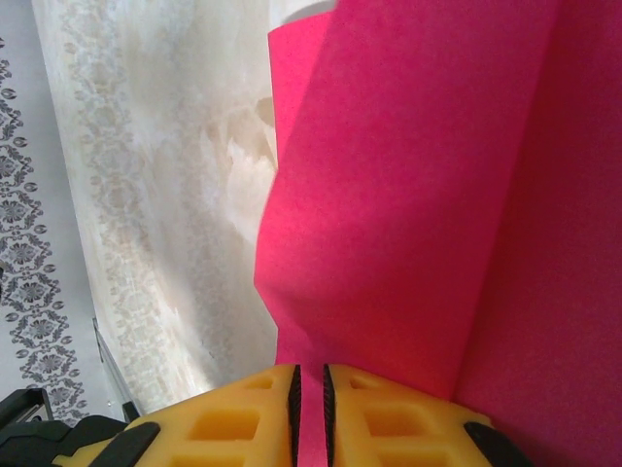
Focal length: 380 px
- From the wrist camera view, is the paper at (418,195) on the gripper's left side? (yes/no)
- no
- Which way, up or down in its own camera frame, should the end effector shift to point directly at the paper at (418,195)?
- Up, toward the paper at (418,195).
